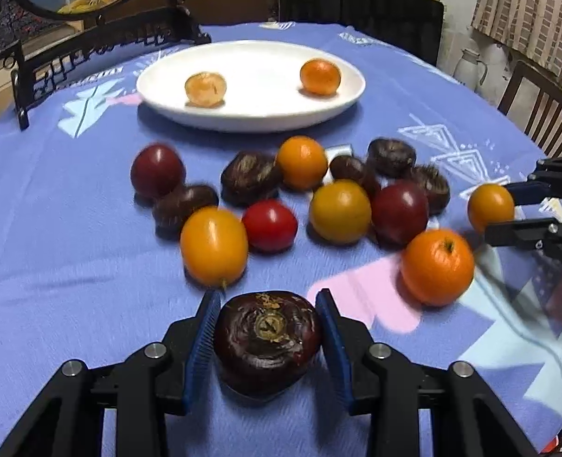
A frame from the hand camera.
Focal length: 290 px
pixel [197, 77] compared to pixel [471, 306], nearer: pixel [471, 306]
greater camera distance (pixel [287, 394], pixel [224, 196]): pixel [224, 196]
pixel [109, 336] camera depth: 12 cm
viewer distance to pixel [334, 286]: 15 cm
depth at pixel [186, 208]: 15 cm
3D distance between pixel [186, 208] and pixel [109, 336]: 8 cm
